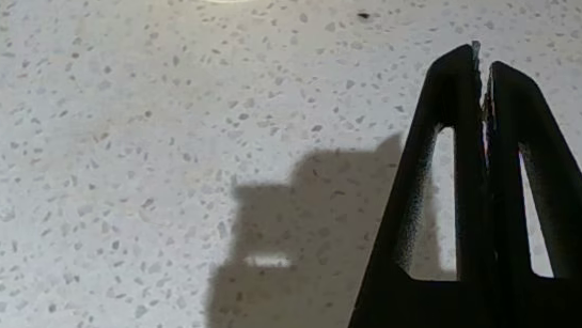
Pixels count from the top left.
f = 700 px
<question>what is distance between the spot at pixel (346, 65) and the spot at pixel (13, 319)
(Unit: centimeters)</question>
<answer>15.6 cm</answer>
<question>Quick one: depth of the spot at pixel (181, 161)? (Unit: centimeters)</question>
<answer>28.7 cm</answer>
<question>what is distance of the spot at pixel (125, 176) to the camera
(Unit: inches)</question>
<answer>11.3 in</answer>
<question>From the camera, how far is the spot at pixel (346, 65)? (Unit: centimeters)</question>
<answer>29.5 cm</answer>
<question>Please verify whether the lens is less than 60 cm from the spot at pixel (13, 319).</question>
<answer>yes</answer>
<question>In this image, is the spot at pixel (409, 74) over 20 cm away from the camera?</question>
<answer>yes</answer>
